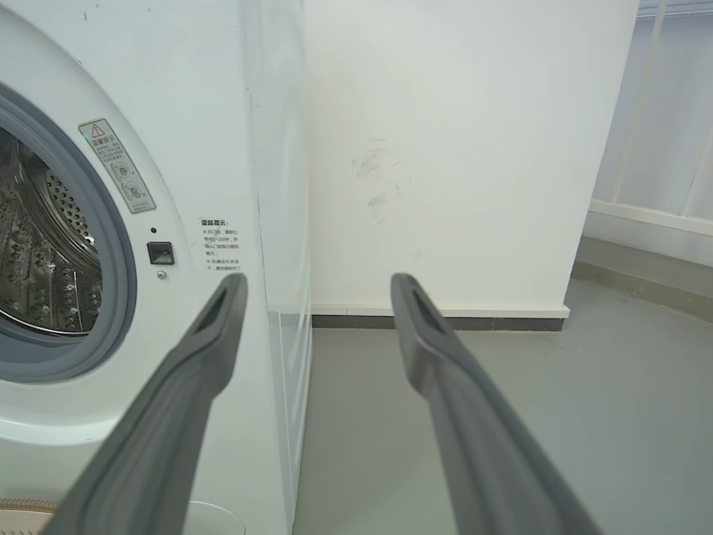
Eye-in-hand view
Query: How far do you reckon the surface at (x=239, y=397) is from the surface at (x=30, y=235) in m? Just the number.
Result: 0.585
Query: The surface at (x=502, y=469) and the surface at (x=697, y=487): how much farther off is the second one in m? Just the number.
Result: 0.576
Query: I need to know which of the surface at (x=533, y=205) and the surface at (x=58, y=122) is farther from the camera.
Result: surface at (x=533, y=205)
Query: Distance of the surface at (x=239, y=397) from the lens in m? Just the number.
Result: 0.376
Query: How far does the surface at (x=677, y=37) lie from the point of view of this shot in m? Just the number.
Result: 1.147
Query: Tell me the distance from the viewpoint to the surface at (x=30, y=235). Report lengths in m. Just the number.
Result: 0.618
